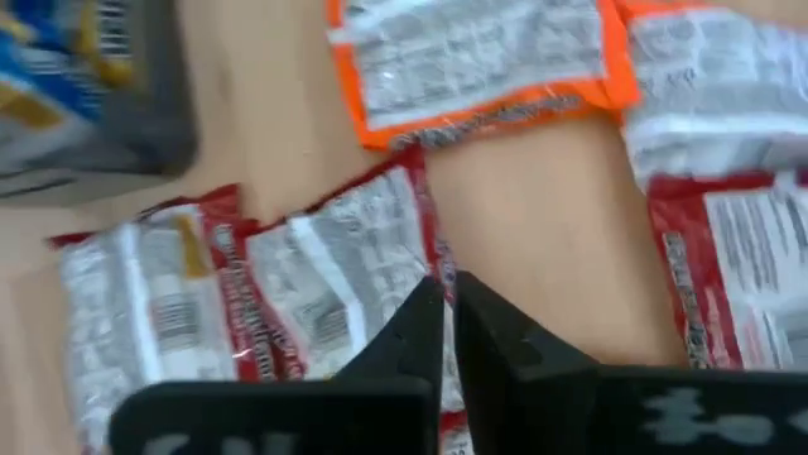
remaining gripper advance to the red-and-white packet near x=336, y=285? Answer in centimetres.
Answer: 8.4 cm
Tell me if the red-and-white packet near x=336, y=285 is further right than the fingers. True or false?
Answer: false
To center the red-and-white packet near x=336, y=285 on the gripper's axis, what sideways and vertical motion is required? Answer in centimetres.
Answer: 4.3 cm left, 4.2 cm down
